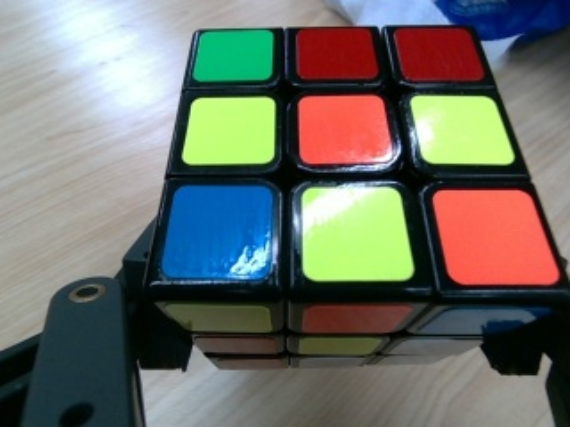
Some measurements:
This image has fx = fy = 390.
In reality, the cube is 6 cm wide.
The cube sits 7 cm from the camera.
